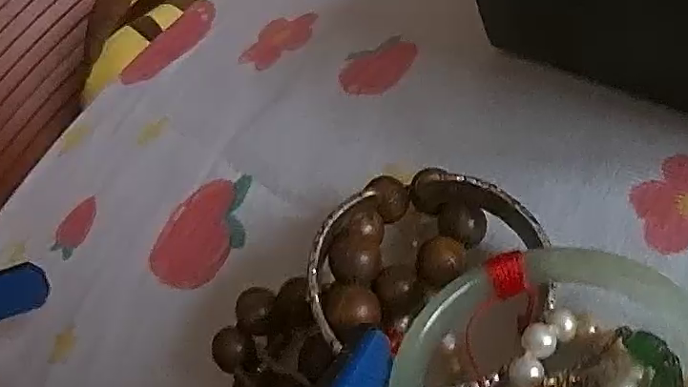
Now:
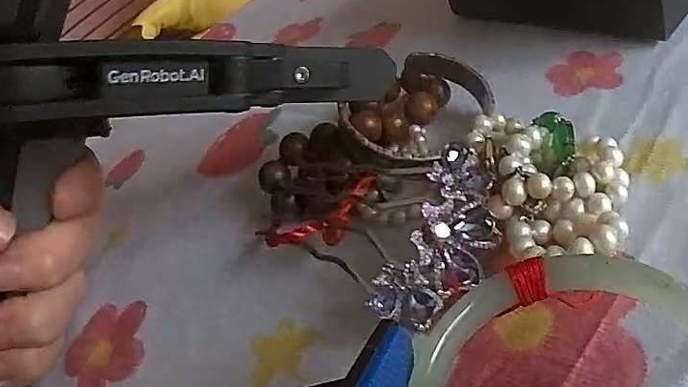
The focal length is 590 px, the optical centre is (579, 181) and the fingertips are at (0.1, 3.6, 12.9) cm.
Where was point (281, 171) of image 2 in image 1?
[241, 343]
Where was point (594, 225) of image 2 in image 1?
out of view
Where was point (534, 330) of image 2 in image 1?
out of view
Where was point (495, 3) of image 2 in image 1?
[554, 43]
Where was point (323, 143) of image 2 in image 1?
[296, 309]
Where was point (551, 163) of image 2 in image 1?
out of view
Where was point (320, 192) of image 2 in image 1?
[292, 372]
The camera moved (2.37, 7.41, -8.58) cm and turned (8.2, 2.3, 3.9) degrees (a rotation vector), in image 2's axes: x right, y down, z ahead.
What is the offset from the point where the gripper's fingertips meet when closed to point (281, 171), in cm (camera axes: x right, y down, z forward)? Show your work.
Match in image 1: (241, 343)
Lens distortion: too large to triangulate
Depth ~ 20.4 cm
Right of the camera ~ -11.4 cm
Down from the camera ~ -0.4 cm
From the fingertips = (right, down, depth) - fingertips = (-11.4, -0.4, 20.4) - (0.1, 3.6, 12.9) = (-11.5, -4.0, 7.5) cm
Between the fingers? no
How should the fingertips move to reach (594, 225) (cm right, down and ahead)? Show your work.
Match in image 1: out of view, so can't triangulate
Depth ~ 16.8 cm
Right of the camera = (x - centre x) * depth / focal length = (594 - 579) * 16.8 / 590 = 0.4 cm
Down from the camera = (y - centre y) * depth / focal length = (225 - 181) * 16.8 / 590 = 1.3 cm
From the fingertips = (right, down, depth) - fingertips = (0.4, 1.3, 16.8) - (0.1, 3.6, 12.9) = (0.3, -2.3, 3.9) cm
Between the fingers? no
